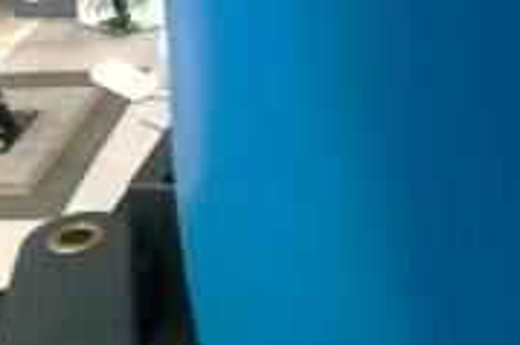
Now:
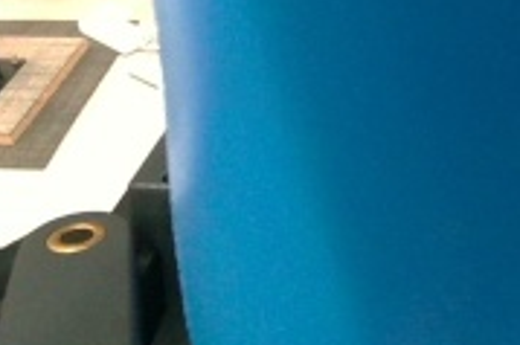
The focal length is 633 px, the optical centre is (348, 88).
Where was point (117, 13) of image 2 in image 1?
[128, 61]
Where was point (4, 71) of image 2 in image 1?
[18, 122]
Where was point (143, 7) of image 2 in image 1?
[154, 53]
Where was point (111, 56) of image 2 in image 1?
[123, 104]
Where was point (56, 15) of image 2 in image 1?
[69, 66]
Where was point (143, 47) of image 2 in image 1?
[155, 94]
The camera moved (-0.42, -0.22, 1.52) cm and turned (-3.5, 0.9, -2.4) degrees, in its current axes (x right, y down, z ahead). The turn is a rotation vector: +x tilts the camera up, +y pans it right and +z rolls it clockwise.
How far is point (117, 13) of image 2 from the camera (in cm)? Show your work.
In image 1: (128, 61)
Lens distortion: small
Corrected for the turn = (128, 61) rotated by (3.5, -0.9, 2.4) degrees = (118, 12)
Parallax in x = 118 - 117 = 1 px, too small to triangulate
Depth ≈ 208.5 cm
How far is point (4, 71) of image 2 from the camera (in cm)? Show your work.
In image 1: (18, 122)
Lens distortion: small
Corrected for the turn = (18, 122) rotated by (3.5, -0.9, 2.4) degrees = (5, 69)
Parallax in y = 69 - 71 = -2 px, too small to triangulate
Depth ≈ 179.9 cm
